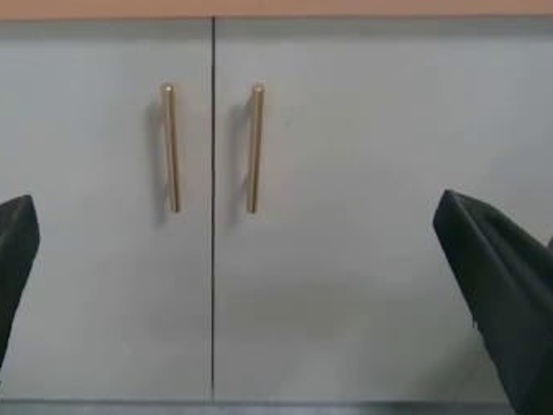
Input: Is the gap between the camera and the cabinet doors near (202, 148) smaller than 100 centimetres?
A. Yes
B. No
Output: A. Yes
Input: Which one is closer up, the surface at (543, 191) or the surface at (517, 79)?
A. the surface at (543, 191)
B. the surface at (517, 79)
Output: B. the surface at (517, 79)
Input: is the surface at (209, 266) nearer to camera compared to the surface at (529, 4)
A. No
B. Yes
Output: A. No
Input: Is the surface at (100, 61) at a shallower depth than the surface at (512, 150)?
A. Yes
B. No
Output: A. Yes
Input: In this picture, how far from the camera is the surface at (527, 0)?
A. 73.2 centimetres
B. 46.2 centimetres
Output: B. 46.2 centimetres
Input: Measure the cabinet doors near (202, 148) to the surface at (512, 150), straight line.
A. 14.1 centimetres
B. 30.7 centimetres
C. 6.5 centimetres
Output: B. 30.7 centimetres
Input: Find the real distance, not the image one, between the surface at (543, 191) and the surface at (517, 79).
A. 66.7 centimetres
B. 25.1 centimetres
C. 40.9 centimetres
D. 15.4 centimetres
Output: D. 15.4 centimetres
